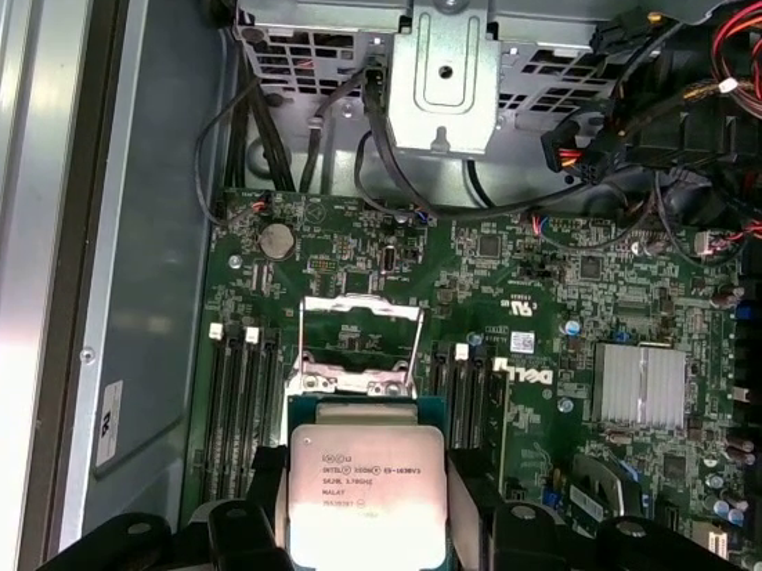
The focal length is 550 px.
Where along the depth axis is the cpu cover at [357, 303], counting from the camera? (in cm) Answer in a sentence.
The estimated depth of the cpu cover at [357, 303] from the camera is 31.7 centimetres.

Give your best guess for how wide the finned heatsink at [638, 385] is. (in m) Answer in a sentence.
The finned heatsink at [638, 385] is roughly 0.048 metres across.

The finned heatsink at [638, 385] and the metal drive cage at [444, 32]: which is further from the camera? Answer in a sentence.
Comparing the finned heatsink at [638, 385] with the metal drive cage at [444, 32], the object at greater depth is the finned heatsink.

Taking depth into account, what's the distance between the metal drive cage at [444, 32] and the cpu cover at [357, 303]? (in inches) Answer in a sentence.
The cpu cover at [357, 303] lies at a distance from the metal drive cage at [444, 32] of about 6.0 inches.

